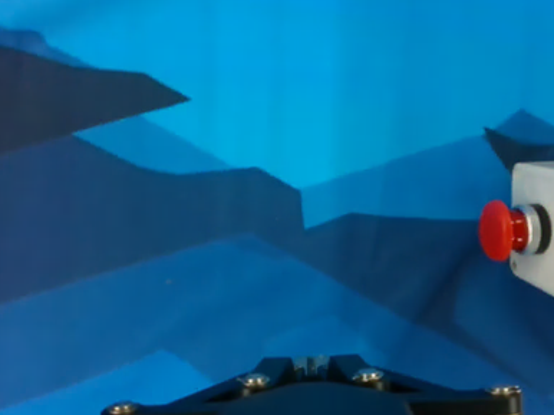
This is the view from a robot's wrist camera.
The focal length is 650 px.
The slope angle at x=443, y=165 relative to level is 0 degrees.
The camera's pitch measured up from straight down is 8 degrees.
